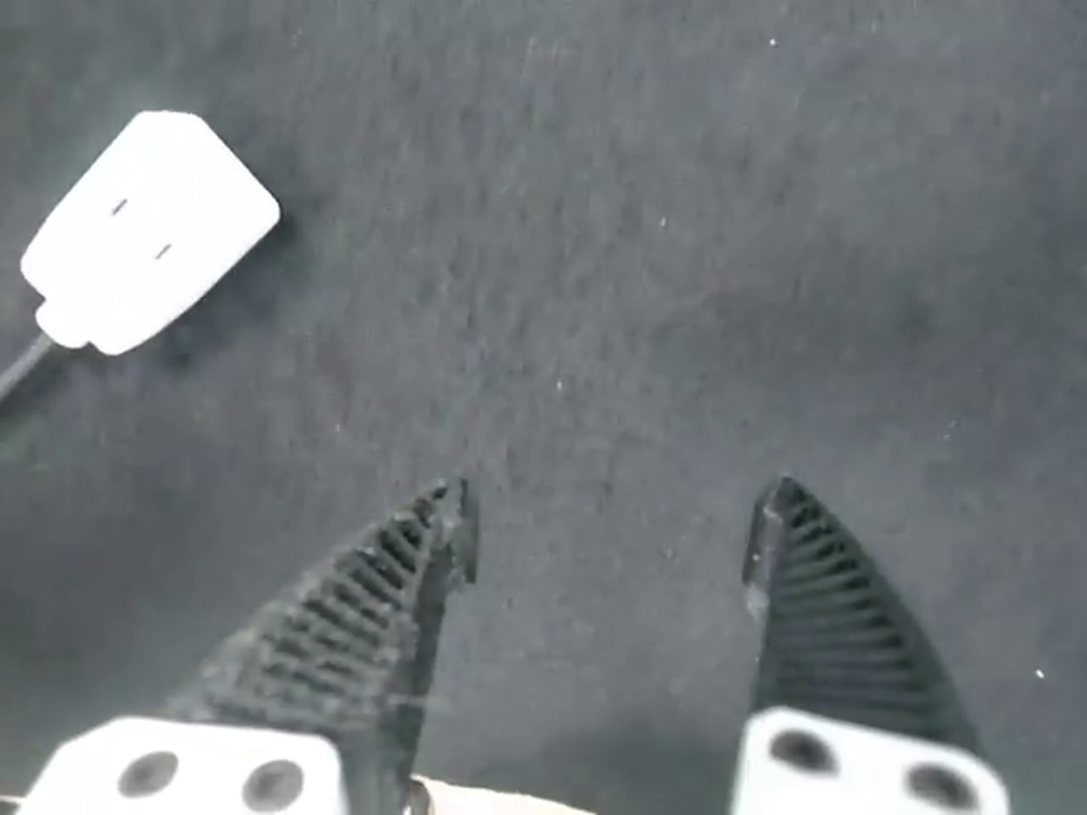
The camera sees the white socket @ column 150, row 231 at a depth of 16 centimeters.
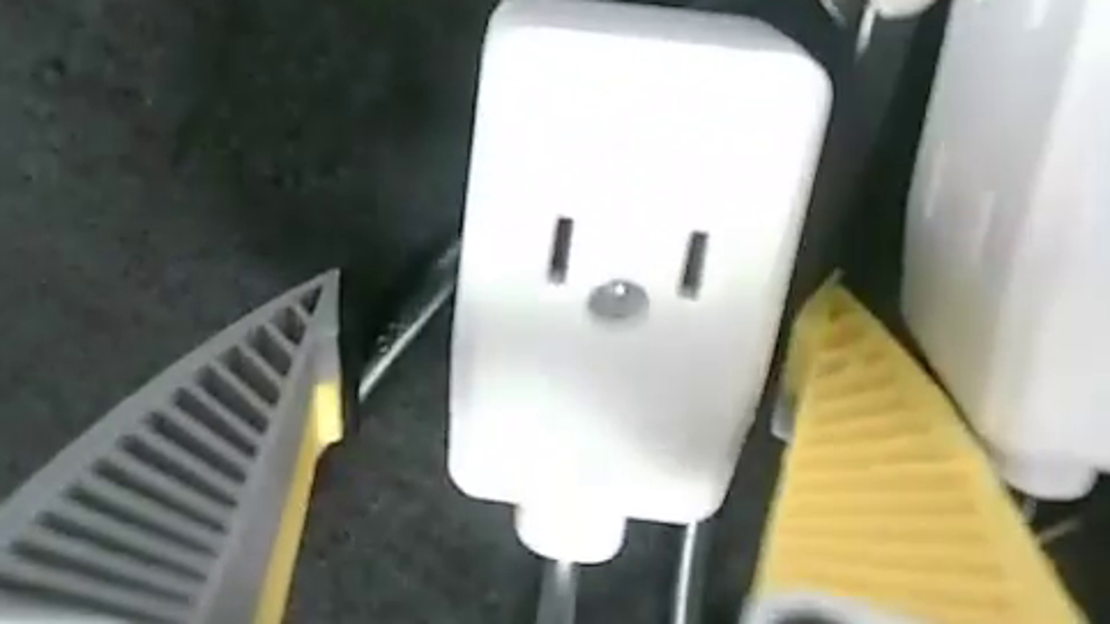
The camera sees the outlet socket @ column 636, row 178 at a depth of 11 centimeters.
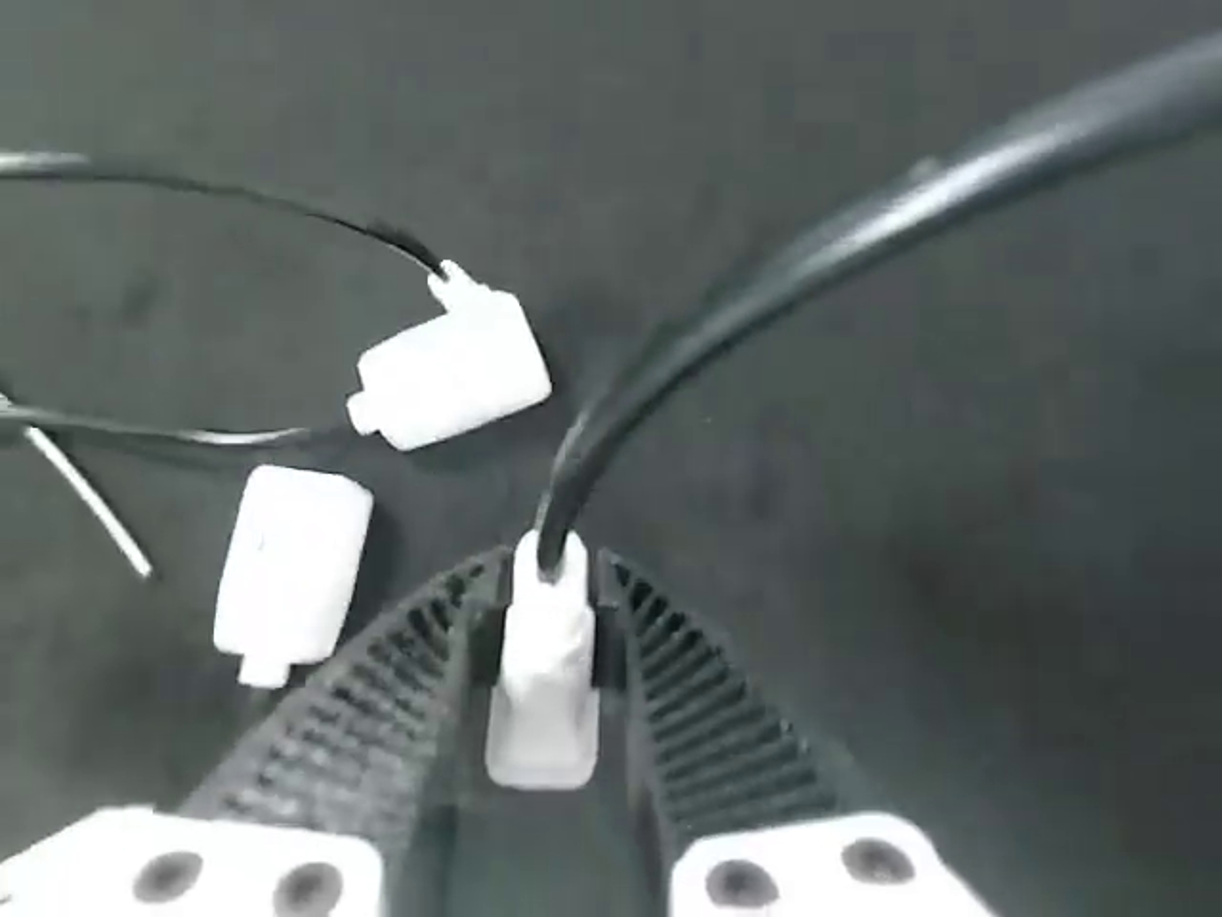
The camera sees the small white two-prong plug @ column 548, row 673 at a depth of 12 centimeters.
